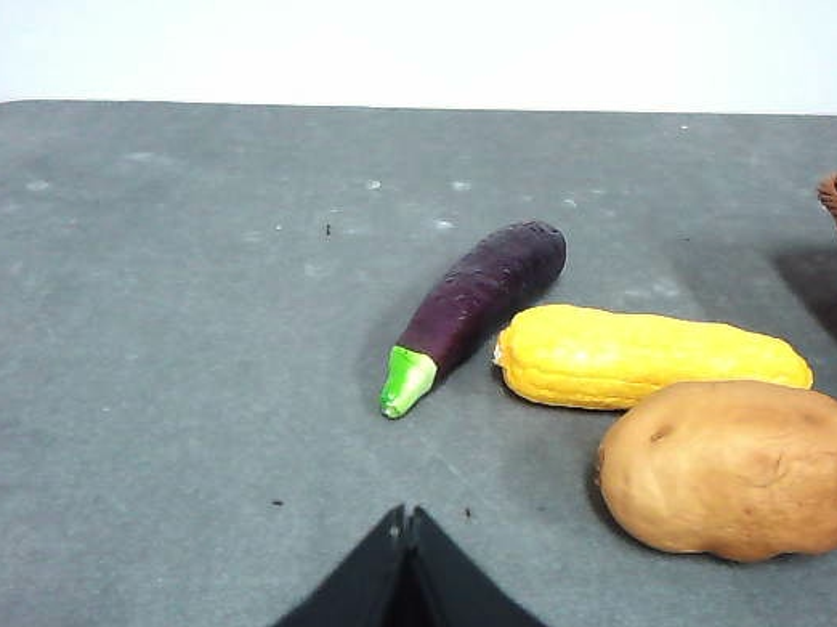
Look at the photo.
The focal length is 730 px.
Q: Give your best guess for how wide the eggplant near (513,263) is.
A: about 3.4 cm
Q: Need to know the nearer one: the eggplant near (513,263) or the yellow corn cob near (563,355).
A: the yellow corn cob
